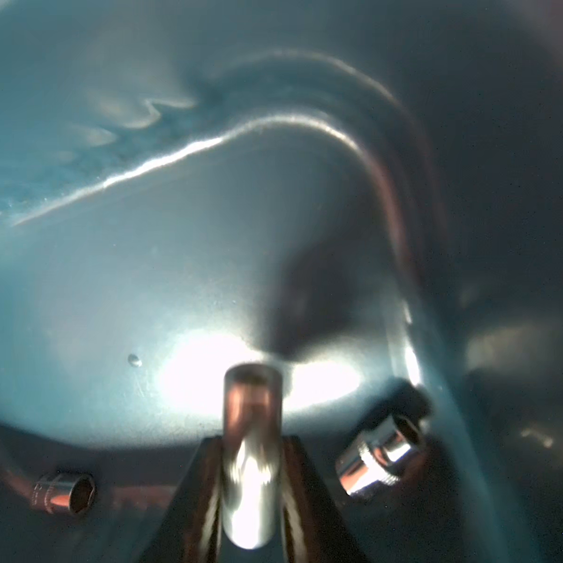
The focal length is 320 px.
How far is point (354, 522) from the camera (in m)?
0.116
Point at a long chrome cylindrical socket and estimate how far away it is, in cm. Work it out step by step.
Location: (253, 382)
Opposite edges: (223, 455), (281, 457)
Span in pixels = sqrt((281 - 223)**2 + (457 - 455)**2) = 58 px
True span ~ 1.5 cm
Distance from the camera = focal length * true span / span in pixels = 320 * 1.5 / 58 = 8.3 cm
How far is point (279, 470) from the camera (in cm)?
8.3
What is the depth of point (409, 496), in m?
0.107
